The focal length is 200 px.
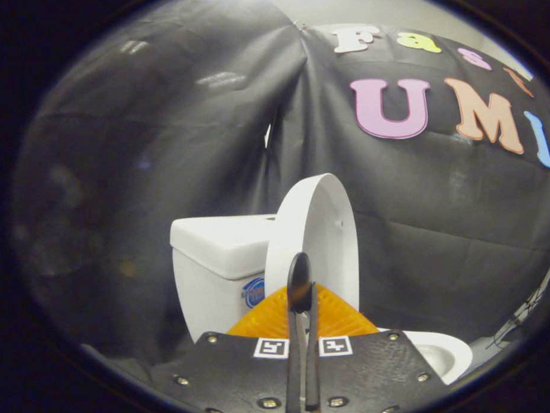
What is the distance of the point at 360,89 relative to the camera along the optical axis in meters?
0.609

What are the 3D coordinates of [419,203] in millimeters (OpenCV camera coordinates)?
(450, -16, 491)

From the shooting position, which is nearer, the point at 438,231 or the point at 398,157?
the point at 438,231

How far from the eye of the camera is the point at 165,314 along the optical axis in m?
0.425

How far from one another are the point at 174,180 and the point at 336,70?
86.6 cm

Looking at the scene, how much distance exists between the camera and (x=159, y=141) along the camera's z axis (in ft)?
1.431

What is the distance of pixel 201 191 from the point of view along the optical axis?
510mm

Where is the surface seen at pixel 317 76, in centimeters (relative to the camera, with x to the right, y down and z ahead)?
(16.7, -70.4, 70.5)

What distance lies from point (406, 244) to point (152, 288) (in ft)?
2.554

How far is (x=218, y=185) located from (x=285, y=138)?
315 mm

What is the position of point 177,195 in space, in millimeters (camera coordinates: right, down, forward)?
(-261, -34, 473)

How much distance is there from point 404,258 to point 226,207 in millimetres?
589

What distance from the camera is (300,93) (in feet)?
2.257

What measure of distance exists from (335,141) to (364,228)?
1.261 ft

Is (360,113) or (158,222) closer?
(158,222)

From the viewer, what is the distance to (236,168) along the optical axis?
0.575 m

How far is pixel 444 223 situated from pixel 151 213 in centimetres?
84.3

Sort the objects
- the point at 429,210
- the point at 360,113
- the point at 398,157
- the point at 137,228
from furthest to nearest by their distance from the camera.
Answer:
the point at 360,113 → the point at 398,157 → the point at 429,210 → the point at 137,228

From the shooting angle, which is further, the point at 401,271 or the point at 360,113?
the point at 360,113

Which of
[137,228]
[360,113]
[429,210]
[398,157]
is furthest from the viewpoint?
[360,113]

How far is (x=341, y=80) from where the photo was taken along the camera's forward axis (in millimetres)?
658

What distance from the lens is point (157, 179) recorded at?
0.442 metres

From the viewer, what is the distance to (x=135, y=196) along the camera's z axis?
1.348ft
